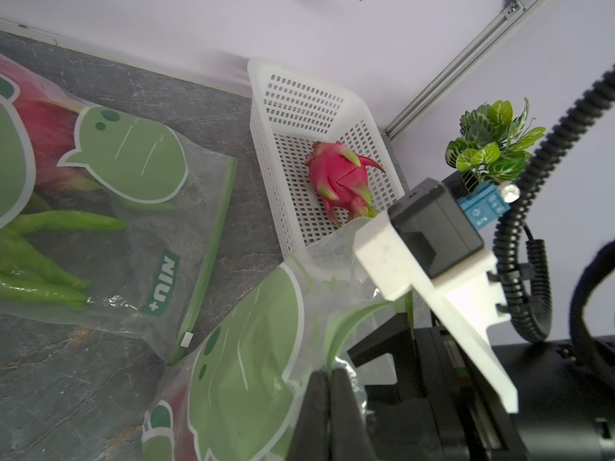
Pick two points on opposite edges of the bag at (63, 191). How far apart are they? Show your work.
Real span ≈ 18.9 cm
Edges: (30, 317), (87, 101)
Span in pixels = √((87 − 30)² + (317 − 101)²) = 223 px
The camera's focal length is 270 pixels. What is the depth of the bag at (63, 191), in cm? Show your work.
Depth = focal length × real span ÷ span in pixels = 270 × 18.9 ÷ 223 = 22.9 cm
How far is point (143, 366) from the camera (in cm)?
28.1
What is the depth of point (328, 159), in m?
0.45
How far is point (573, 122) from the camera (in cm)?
9.8
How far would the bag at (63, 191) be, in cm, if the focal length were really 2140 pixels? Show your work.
Depth = focal length × real span ÷ span in pixels = 2140 × 18.9 ÷ 223 = 181.4 cm
